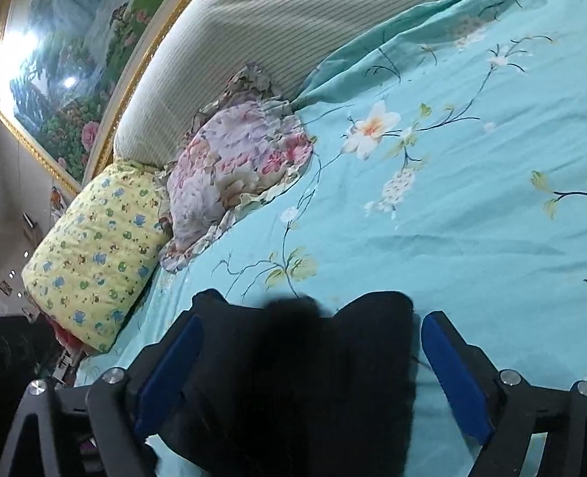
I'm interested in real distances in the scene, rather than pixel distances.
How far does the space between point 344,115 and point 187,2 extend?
1.900 ft

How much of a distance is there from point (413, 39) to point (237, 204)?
0.441 meters

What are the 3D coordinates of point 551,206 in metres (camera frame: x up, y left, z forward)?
(0.017, -0.148, 0.127)

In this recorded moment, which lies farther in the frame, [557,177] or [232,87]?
[232,87]

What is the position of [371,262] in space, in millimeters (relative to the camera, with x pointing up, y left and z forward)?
(-20, -64, 243)

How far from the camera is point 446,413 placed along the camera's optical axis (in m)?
0.115

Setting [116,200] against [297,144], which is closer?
[297,144]

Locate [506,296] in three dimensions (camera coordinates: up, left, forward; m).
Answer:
(-0.032, -0.110, 0.127)

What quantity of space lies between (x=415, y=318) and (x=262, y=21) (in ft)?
1.831

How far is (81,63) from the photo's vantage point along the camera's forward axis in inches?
31.31

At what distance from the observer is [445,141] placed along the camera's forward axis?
0.249m

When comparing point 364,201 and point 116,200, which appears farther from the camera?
point 116,200

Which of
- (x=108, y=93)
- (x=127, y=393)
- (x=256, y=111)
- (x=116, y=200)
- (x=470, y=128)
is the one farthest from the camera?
(x=108, y=93)

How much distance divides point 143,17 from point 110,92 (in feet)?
1.128

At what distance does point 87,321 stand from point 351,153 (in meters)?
0.687

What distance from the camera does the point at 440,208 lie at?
21.0 centimetres

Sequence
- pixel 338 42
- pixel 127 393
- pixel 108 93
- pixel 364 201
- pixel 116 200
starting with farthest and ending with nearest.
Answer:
pixel 108 93
pixel 116 200
pixel 338 42
pixel 364 201
pixel 127 393

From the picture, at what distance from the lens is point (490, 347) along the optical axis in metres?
0.118

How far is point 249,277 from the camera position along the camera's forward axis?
15.66 inches

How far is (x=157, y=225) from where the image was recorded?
0.739m

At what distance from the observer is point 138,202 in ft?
2.460

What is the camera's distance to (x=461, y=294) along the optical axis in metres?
0.152

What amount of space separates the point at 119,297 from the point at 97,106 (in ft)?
2.641
